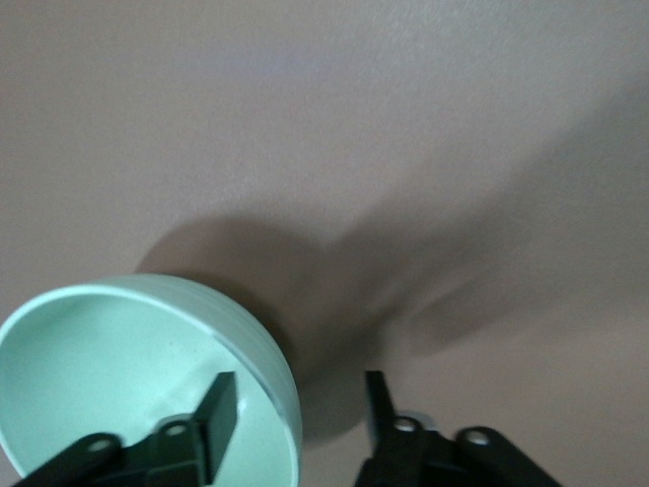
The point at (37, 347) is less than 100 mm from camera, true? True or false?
false
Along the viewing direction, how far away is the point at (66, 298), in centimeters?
Estimated at 14.6 cm.
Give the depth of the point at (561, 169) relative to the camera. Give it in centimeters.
Depth: 14.7 cm.
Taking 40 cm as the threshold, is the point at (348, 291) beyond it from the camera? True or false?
false
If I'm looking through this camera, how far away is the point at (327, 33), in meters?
It's roughly 0.148 m from the lens.
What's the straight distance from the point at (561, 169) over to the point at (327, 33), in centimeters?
That's roughly 10.3 cm.
